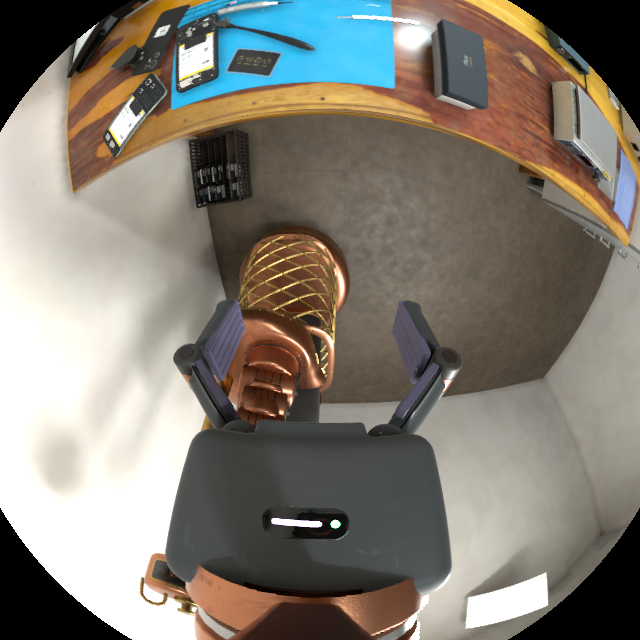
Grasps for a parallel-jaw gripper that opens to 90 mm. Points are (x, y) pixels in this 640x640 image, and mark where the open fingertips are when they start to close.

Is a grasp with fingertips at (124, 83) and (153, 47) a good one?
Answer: No

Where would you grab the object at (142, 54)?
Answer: [[117, 76], [146, 41]]

